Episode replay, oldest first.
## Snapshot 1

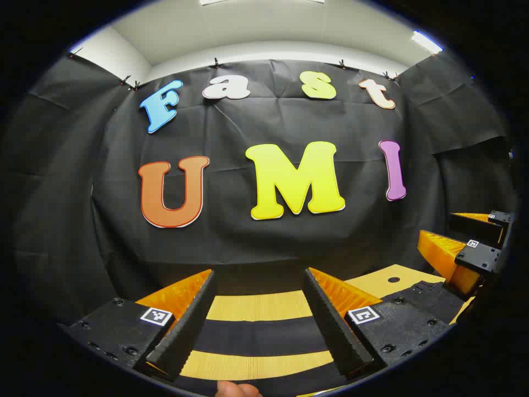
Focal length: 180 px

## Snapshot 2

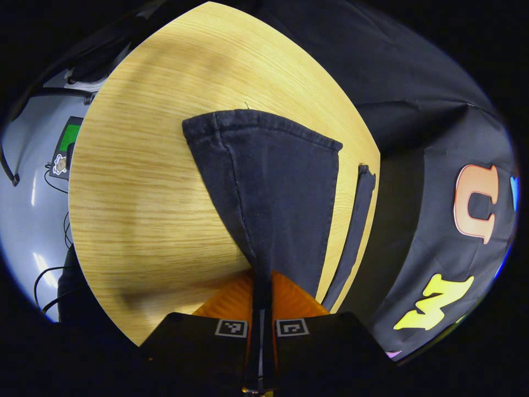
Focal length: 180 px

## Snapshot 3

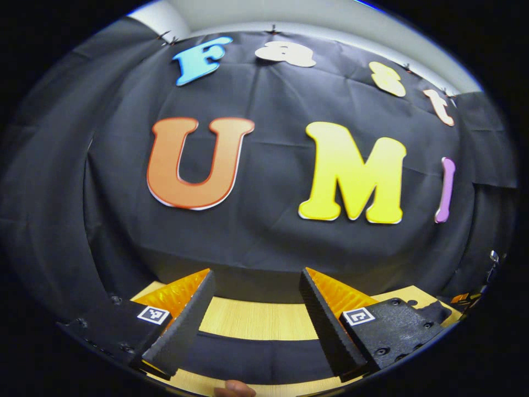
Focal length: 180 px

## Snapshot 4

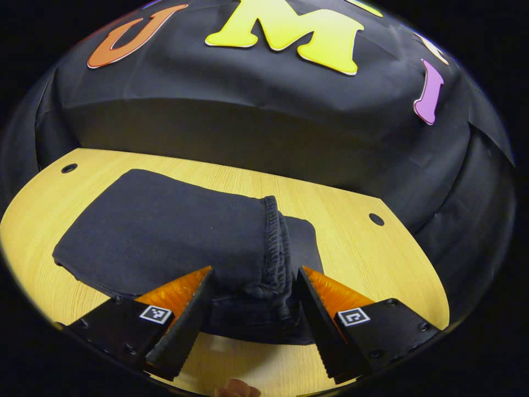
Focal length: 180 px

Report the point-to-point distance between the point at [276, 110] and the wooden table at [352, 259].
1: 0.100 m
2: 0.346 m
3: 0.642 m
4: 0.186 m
2
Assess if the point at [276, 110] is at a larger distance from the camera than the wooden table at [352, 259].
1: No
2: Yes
2
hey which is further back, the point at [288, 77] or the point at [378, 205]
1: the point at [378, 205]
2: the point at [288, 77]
1
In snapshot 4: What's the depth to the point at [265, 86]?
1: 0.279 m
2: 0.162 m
1
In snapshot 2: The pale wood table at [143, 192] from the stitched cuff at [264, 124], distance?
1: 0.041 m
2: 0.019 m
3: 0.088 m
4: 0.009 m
3
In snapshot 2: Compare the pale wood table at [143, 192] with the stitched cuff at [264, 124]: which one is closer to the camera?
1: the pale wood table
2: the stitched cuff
1
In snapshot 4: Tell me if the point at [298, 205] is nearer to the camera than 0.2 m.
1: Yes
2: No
2
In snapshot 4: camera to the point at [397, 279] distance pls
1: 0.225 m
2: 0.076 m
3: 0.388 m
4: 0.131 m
1
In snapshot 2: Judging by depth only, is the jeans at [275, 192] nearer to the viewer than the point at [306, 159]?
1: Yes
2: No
1
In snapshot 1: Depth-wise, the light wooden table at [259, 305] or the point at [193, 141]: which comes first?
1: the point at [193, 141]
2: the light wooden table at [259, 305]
2
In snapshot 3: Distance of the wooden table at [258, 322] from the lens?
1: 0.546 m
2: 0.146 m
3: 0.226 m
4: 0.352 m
4
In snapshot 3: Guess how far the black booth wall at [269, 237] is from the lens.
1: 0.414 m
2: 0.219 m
1
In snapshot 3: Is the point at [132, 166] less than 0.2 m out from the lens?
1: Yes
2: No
2
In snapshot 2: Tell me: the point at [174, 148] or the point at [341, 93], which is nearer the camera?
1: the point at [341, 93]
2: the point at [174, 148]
2
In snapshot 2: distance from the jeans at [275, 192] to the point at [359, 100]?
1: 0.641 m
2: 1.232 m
1
